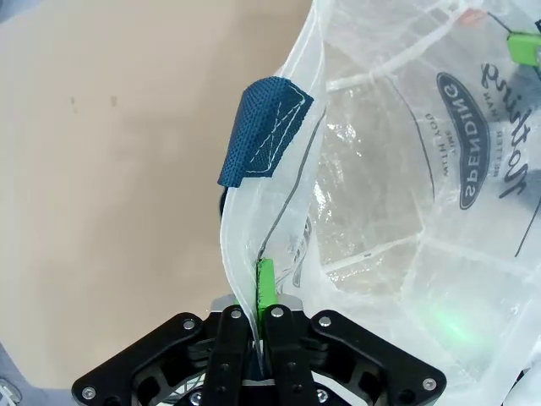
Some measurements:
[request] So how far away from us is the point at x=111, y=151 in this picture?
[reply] 0.337 metres.
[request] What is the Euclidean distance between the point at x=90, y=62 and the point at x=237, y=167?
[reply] 0.333 metres.
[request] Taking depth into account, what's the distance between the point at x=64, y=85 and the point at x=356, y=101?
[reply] 0.368 metres.
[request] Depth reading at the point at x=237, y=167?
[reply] 0.110 metres.
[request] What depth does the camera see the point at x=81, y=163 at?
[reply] 0.333 metres.
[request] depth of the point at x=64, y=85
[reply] 0.305 metres.
